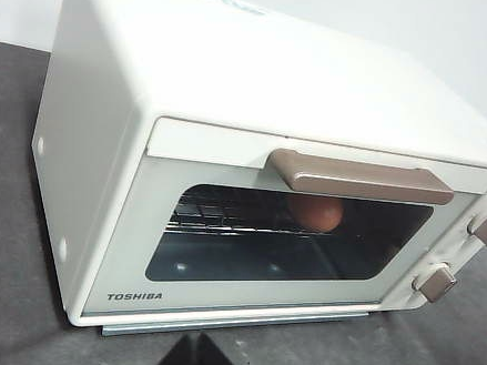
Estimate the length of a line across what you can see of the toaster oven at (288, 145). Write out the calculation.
Real size ≈ 27.6 cm
Edge pixels: (242, 323), (319, 26)
Size in pixels = √((319 - 242)² + (323 - 26)²) = 307 px
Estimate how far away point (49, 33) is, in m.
0.683
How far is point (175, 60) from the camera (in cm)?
28.4
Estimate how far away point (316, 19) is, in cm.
74.3
